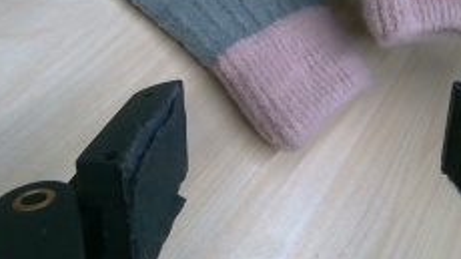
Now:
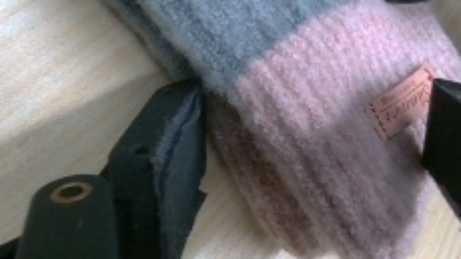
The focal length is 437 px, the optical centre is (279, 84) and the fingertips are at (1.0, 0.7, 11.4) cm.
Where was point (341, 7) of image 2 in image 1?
[292, 9]
